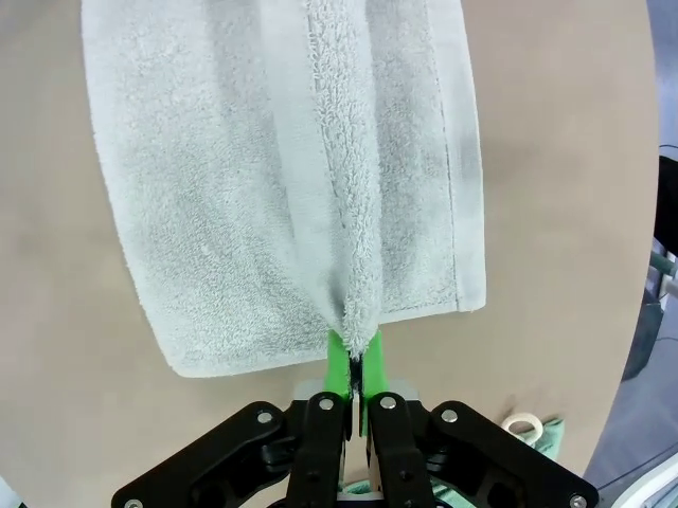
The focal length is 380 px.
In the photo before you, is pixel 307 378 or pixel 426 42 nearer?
pixel 426 42

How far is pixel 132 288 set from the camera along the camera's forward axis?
17.9 centimetres

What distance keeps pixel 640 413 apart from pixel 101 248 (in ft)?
8.280

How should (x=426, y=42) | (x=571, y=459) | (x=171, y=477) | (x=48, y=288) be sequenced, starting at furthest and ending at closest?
(x=571, y=459) → (x=48, y=288) → (x=426, y=42) → (x=171, y=477)

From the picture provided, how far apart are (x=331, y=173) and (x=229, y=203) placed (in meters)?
0.056

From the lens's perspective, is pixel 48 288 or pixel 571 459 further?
pixel 571 459

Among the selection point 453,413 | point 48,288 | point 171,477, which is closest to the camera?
point 171,477

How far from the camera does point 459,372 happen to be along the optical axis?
214 mm

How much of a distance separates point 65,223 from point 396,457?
0.188 metres

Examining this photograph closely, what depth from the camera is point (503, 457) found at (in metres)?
0.083

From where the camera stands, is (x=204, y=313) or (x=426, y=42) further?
(x=204, y=313)

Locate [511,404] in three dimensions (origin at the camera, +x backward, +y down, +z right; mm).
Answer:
(-230, 96, 115)

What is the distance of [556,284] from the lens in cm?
20.1

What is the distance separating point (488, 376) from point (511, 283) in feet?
0.205

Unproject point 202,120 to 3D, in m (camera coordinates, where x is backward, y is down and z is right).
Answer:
(-0.155, -0.063, -0.061)

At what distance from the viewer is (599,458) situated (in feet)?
5.645

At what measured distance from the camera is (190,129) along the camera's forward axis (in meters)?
0.156

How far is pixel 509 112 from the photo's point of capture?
6.48 inches

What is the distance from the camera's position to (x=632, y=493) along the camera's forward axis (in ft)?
1.155

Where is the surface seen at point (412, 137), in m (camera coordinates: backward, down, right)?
(-0.165, -0.057, 0.032)

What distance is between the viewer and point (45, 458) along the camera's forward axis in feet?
0.732

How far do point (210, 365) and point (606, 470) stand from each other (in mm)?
2717

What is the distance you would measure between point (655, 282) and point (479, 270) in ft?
5.601
